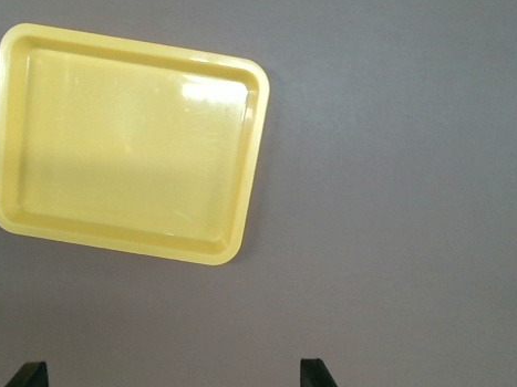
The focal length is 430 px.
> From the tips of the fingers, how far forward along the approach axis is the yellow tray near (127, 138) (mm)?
413 mm
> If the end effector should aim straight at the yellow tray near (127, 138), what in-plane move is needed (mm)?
left 84 mm, up 109 mm
